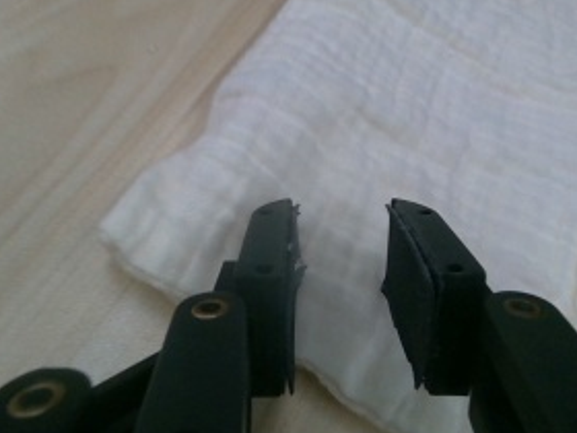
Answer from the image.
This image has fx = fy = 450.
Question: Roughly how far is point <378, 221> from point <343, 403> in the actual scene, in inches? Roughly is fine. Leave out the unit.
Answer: 2

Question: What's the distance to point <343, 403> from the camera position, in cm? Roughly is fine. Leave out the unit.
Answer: 11

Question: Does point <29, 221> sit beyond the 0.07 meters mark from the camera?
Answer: Yes

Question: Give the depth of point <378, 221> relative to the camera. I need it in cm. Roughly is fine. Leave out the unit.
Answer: 13

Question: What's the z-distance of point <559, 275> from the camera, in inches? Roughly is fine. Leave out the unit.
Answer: 6

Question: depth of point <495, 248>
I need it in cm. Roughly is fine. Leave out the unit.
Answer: 13

